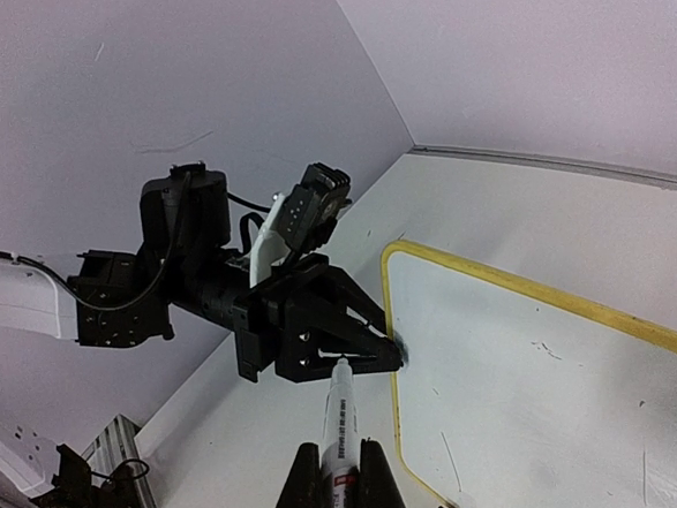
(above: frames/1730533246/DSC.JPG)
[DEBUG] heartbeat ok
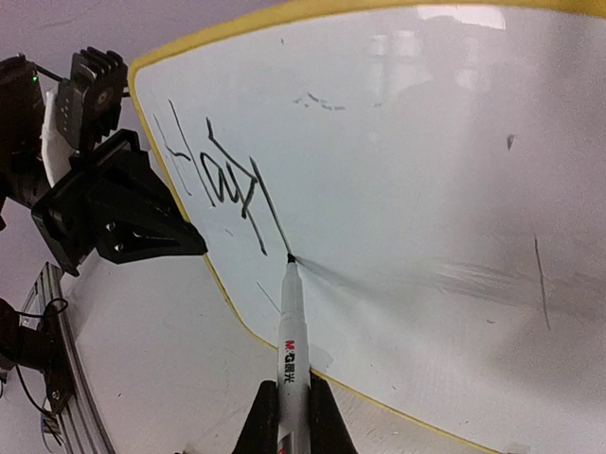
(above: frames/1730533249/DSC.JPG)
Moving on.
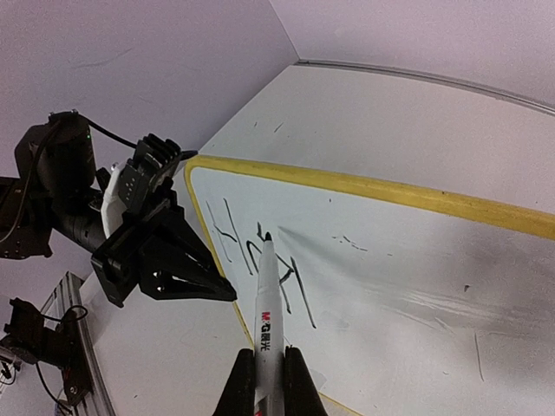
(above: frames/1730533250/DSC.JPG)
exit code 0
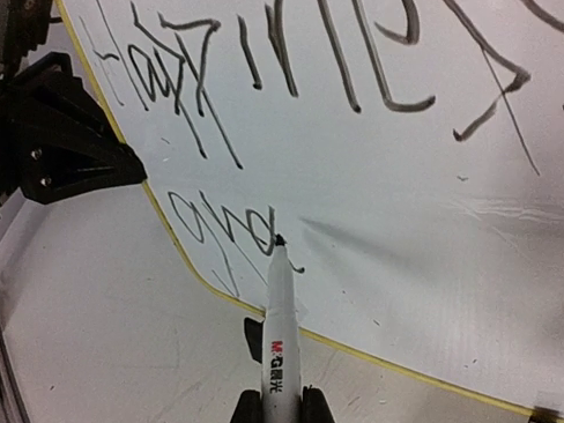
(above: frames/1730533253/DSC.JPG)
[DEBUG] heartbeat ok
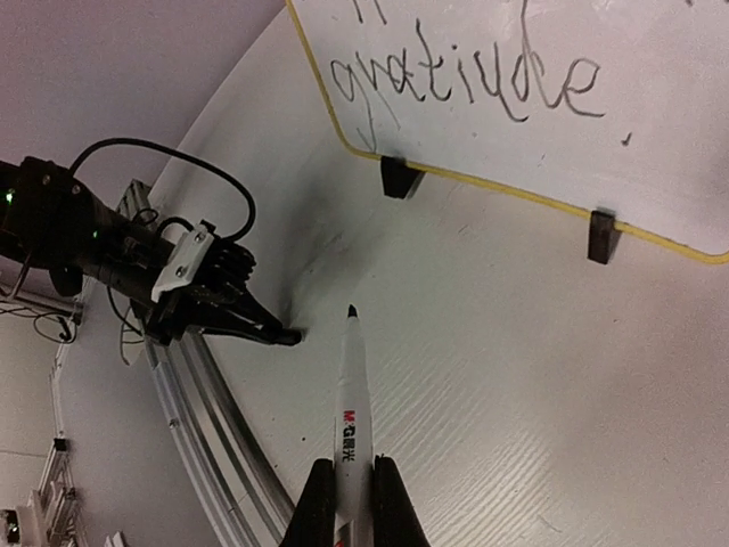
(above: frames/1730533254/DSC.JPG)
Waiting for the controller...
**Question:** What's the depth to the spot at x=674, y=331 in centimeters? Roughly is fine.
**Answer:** Its depth is about 17 cm.

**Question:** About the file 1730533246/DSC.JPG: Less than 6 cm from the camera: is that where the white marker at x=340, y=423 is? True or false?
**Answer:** False.

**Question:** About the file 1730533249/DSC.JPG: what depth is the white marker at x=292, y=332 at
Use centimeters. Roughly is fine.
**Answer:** Maybe 11 cm.

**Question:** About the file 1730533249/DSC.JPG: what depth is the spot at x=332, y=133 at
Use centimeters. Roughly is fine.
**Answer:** 9 cm or so.

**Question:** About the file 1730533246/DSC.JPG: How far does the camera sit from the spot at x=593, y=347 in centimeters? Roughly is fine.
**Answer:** Close to 13 cm.

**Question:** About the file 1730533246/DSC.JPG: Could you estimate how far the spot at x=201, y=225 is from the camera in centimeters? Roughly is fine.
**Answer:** About 28 cm.

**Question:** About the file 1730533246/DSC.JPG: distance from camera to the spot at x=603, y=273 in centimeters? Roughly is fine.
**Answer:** Estimated at 35 cm.

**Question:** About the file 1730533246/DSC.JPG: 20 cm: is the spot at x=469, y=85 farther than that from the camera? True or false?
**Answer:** True.

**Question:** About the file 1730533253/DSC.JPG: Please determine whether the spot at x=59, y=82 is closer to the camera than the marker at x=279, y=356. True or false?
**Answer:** False.

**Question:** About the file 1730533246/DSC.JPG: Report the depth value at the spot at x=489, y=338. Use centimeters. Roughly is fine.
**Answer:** I'd estimate 18 cm.

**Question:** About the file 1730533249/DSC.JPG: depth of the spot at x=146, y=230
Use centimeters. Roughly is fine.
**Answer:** Roughly 20 cm.

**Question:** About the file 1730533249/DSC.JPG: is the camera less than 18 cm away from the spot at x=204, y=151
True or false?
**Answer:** True.

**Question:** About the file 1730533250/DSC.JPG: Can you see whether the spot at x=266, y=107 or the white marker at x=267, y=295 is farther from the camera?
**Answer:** The spot at x=266, y=107.

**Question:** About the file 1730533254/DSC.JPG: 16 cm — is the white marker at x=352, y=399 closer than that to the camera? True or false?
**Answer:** True.

